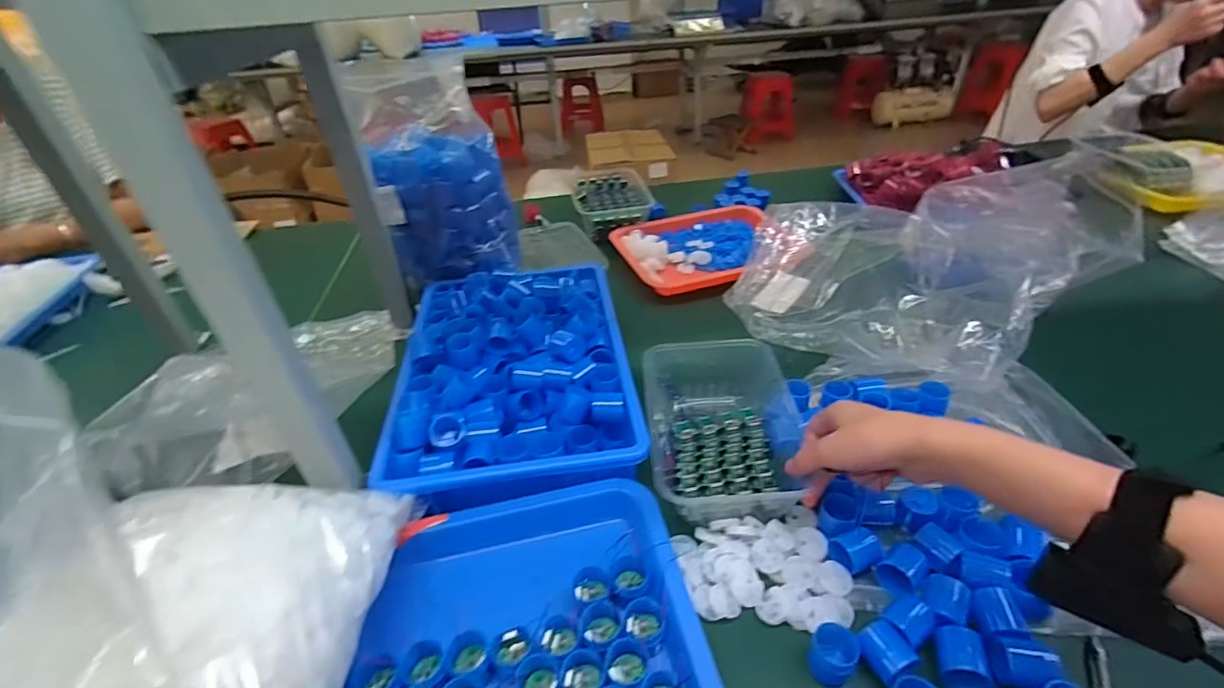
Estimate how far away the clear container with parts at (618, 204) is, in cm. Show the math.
Endpoints: (578, 214), (645, 182)
Physical size: about 14.2 cm
Size in pixels = sqrt((645 - 578)^2 + (214 - 182)^2) = 74 px
Focal length: about 530 px
Distance from the camera = focal length * physical size / size in pixels = 530 * 14.2 / 74 = 101.7 cm
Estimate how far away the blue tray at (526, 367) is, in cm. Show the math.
Endpoints: (377, 445), (649, 443)
Physical size: about 30.5 cm
Size in pixels = sqrt((649 - 377)^2 + (445 - 443)^2) = 272 px
Distance from the camera = focal length * physical size / size in pixels = 530 * 30.5 / 272 = 59.4 cm
